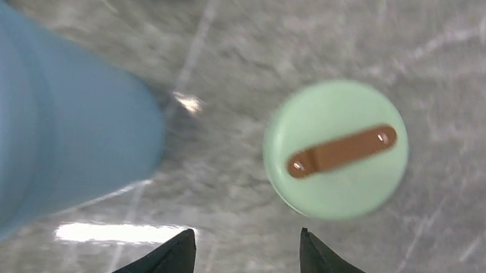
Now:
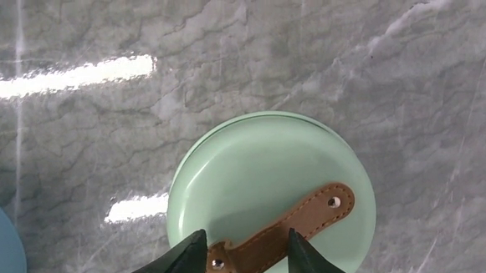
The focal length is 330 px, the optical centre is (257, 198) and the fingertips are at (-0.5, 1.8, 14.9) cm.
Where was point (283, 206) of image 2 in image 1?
[350, 132]
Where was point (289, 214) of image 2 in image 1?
[355, 136]
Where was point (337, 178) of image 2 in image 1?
[388, 122]
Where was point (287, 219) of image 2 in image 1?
[353, 139]
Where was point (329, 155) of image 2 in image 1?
[385, 108]
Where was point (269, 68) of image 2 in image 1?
[352, 55]
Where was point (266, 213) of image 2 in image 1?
[338, 135]
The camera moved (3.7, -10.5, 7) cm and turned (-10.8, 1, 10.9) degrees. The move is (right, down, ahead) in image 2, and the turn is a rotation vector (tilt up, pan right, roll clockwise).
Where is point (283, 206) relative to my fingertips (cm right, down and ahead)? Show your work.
Match in image 1: (350, 132)
Lens distortion: small
With the camera's turn undone = (350, 132) rotated by (10.8, -1, -10.9) degrees = (328, 47)
Parallax in y = 47 - 206 = -159 px
Pixels from centre = 47 - 198 = -151 px
Depth = (focal length * move down - pixels from centre * move ahead) / parallax = (330 * (-10.5) - (-151) * 7) / (-159) = (-3465 - (-1057)) / (-159) = -2408 / (-159) = 15.1 cm
Right of the camera = (x - centre x) * depth / focal length = (283 - 257) * 15.1 / 330 = 1.2 cm
Down from the camera = (y - centre y) * depth / focal length = (206 - 198) * 15.1 / 330 = 0.4 cm
Offset = (right, down, depth) - fingertips = (1.2, 0.4, 15.1) - (-0.5, 1.8, 14.9) = (1.7, -1.4, 0.2) cm
Would the fingertips close on that exact spot? maybe
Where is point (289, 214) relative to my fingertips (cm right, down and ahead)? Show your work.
Match in image 1: (355, 136)
Lens distortion: small
With the camera's turn undone = (355, 136) rotated by (10.8, -1, -10.9) degrees = (334, 51)
Parallax in y = 51 - 214 = -163 px
Pixels from centre = 51 - 198 = -147 px
Depth = (focal length * move down - pixels from centre * move ahead) / parallax = (330 * (-10.5) - (-147) * 7) / (-163) = (-3465 - (-1029)) / (-163) = -2436 / (-163) = 14.9 cm
Right of the camera = (x - centre x) * depth / focal length = (289 - 257) * 14.9 / 330 = 1.4 cm
Down from the camera = (y - centre y) * depth / focal length = (214 - 198) * 14.9 / 330 = 0.7 cm
Offset = (right, down, depth) - fingertips = (1.4, 0.7, 14.9) - (-0.5, 1.8, 14.9) = (1.9, -1.1, 0.0) cm
Would the fingertips close on that exact spot? maybe
